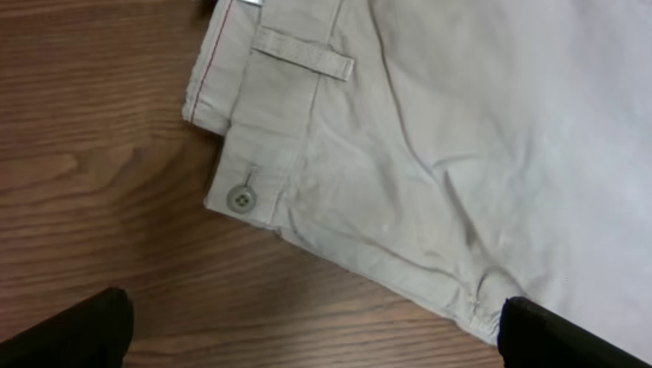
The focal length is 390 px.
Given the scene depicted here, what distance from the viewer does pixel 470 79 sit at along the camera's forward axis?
0.868ft

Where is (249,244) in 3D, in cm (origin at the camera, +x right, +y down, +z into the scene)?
(-5.0, 3.9, 25.1)

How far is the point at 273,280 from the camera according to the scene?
254 millimetres

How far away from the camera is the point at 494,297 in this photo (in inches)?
10.76

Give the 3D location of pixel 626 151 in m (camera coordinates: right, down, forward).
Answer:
(0.218, -0.023, 0.281)

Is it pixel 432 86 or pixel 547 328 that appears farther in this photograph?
pixel 432 86

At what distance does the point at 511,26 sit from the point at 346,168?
152 millimetres

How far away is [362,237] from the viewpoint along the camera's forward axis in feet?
0.85

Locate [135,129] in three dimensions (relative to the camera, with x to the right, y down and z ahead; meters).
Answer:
(-0.120, -0.034, 0.239)

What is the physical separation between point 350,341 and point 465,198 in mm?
125

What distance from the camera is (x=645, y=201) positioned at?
0.28 meters

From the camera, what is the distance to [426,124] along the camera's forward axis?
0.859ft

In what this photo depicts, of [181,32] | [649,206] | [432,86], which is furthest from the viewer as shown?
[649,206]

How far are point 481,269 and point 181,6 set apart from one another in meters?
0.27

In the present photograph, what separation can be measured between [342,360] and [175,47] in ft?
0.76

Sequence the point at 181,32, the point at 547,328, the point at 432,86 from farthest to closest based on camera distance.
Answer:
the point at 432,86
the point at 181,32
the point at 547,328

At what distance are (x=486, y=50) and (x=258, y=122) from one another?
0.16m

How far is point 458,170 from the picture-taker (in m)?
0.27

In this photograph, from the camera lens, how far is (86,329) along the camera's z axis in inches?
3.04

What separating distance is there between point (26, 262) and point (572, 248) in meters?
0.36

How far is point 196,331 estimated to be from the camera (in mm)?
250

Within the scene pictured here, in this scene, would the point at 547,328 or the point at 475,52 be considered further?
the point at 475,52

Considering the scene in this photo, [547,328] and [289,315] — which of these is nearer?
[547,328]
